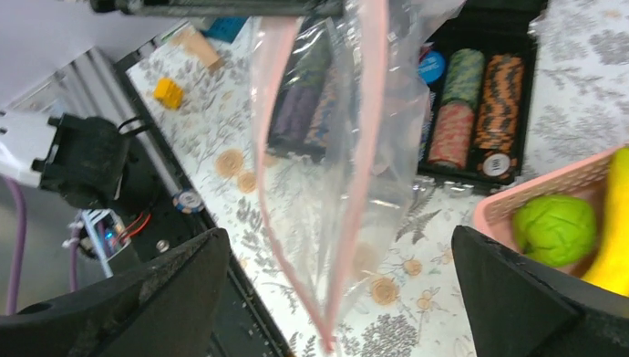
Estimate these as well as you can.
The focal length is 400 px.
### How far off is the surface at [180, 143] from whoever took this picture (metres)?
0.556

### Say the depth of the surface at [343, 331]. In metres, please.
0.408

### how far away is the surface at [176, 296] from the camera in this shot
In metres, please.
0.106

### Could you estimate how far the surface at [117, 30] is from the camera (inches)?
26.7

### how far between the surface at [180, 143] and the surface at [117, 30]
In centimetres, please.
27.3

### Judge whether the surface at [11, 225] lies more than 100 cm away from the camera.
no

